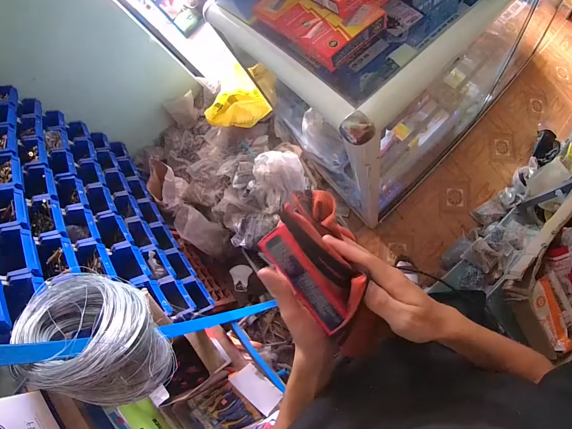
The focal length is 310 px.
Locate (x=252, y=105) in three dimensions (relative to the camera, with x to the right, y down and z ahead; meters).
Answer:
(-0.162, -0.524, 1.434)

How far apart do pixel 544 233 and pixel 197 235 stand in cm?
135.8

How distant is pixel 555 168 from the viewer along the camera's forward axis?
87.1 cm

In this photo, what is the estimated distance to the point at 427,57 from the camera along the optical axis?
332mm

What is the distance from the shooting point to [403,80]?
33.7 cm

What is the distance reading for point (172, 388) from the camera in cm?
78.9

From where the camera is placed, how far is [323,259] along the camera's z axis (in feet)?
0.911

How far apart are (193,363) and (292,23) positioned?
0.852 m

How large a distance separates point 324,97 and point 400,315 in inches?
10.41

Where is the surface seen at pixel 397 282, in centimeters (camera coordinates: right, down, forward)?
(10.4, 6.5, 27.8)

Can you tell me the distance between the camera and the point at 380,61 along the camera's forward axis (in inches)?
18.72

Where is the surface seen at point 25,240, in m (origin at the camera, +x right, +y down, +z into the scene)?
(-0.680, 0.083, 0.600)

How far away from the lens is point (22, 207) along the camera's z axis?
0.650 metres

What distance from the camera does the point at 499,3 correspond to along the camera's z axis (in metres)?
0.316

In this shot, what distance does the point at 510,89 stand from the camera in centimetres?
129.1

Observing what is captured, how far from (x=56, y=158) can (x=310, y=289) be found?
1.175m
